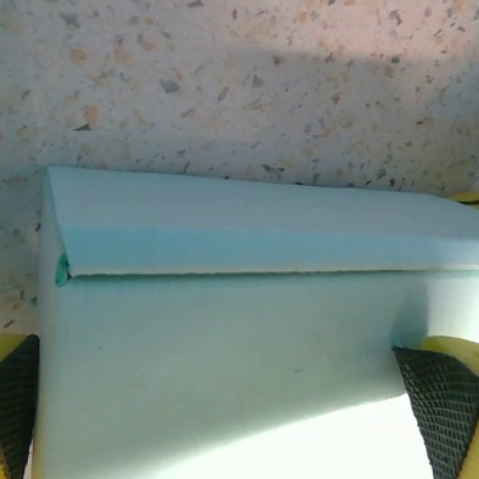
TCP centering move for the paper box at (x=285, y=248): Right by 9 mm, up by 29 mm.
